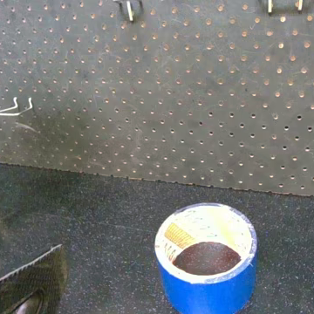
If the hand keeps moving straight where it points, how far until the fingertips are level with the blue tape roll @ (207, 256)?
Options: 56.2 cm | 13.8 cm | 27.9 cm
13.8 cm

